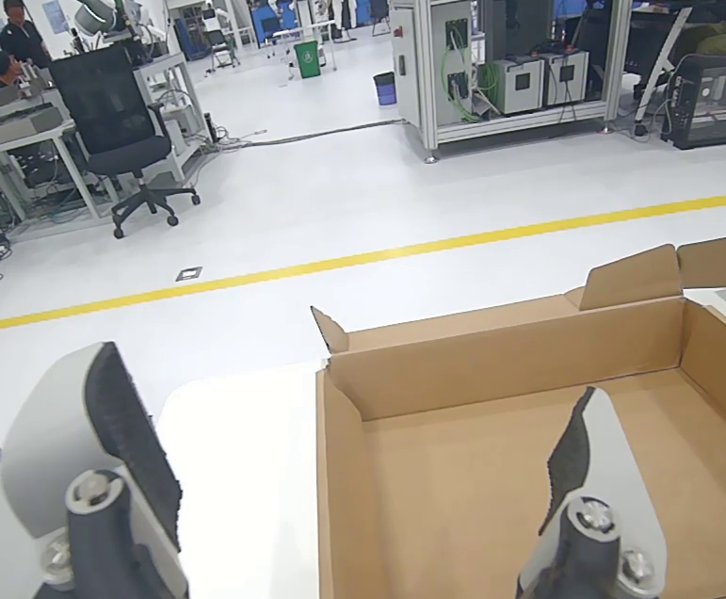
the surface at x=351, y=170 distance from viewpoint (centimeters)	326.5
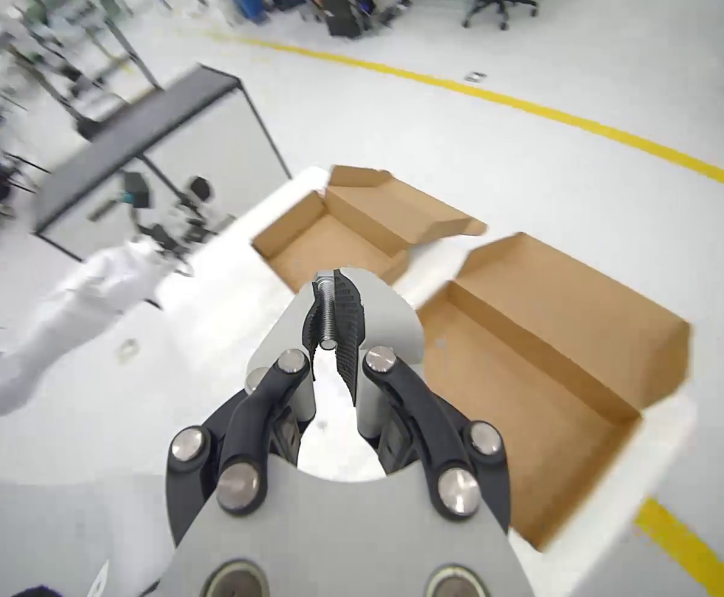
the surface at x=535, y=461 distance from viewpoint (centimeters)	41.5
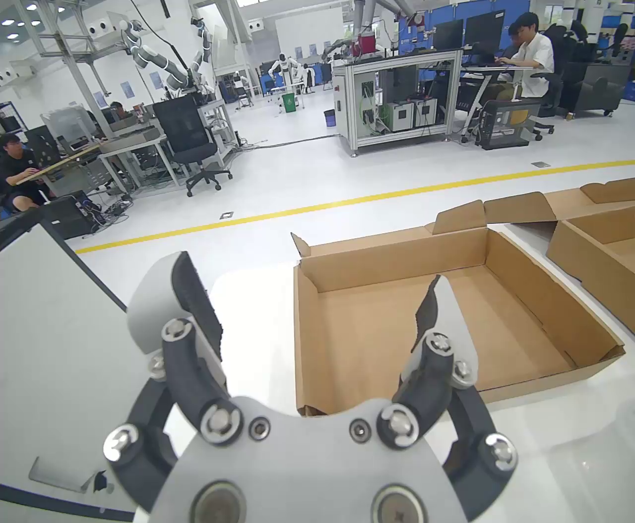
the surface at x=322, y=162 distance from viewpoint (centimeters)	299.0
